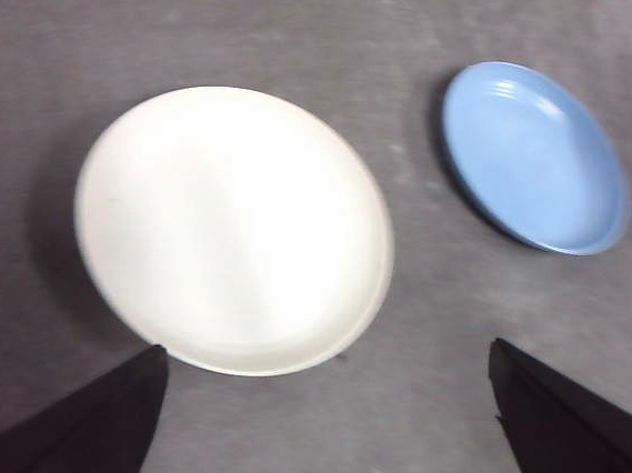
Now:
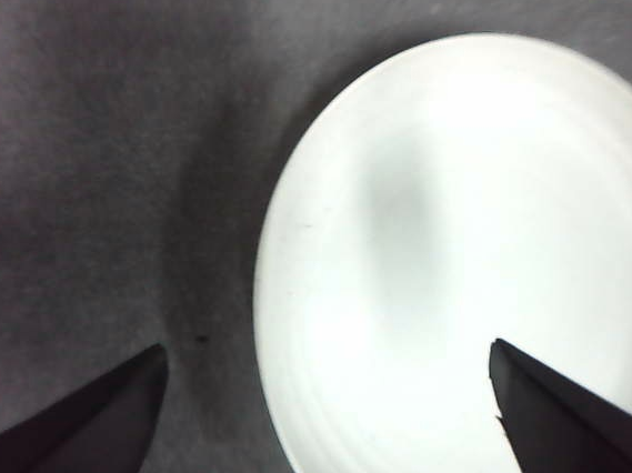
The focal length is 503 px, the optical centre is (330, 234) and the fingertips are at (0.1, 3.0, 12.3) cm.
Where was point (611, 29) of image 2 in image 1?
[296, 83]
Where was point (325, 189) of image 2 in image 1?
[124, 176]
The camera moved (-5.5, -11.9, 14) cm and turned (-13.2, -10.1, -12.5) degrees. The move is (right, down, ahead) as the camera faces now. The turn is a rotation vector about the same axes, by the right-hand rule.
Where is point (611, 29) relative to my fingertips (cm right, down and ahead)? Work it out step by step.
Match in image 1: (296, 83)
Lens distortion: small
With the camera's turn undone = (296, 83) rotated by (13.2, 10.1, 12.5) degrees = (437, -51)
Disparity in x = 437 − 611 = -174 px
Pixels from centre = 437 − 330 = 107 px
Depth = (focal length × move right − pixels from centre × move ahead) ÷ disparity = (503 × (-5.5) − 107 × 14) ÷ (-174) = (-2766.5 − 1498) ÷ (-174) = -4264.5 ÷ (-174) = 24.5 cm
Right of the camera = (x − centre x) × depth ÷ focal length = (611 − 330) × 24.5 ÷ 503 = 13.7 cm
Down from the camera = (y − centre y) × depth ÷ focal length = (29 − 234) × 24.5 ÷ 503 = -10.0 cm
From the fingertips = (right, down, depth) − fingertips = (13.7, -10.0, 24.5) − (0.1, 3.0, 12.3) = (13.6, -13.0, 12.2) cm
Between the fingers? no
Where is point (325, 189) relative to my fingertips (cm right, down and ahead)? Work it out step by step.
Match in image 1: (124, 176)
Lens distortion: small
With the camera's turn undone = (124, 176) rotated by (13.2, 10.1, 12.5) degrees = (242, 25)
Disparity in y = 25 − 189 = -164 px
Pixels from centre = 25 − 234 = -209 px
Depth = (focal length × move down − pixels from centre × move ahead) ÷ disparity = (503 × (-11.9) − (-209) × 14) ÷ (-164) = (-5985.7 − (-2926)) ÷ (-164) = -3059.7 ÷ (-164) = 18.7 cm
Right of the camera = (x − centre x) × depth ÷ focal length = (325 − 330) × 18.7 ÷ 503 = -0.2 cm
Down from the camera = (y − centre y) × depth ÷ focal length = (189 − 234) × 18.7 ÷ 503 = -1.7 cm
From the fingertips = (right, down, depth) − fingertips = (-0.2, -1.7, 18.7) − (0.1, 3.0, 12.3) = (-0.3, -4.7, 6.4) cm
Between the fingers? no
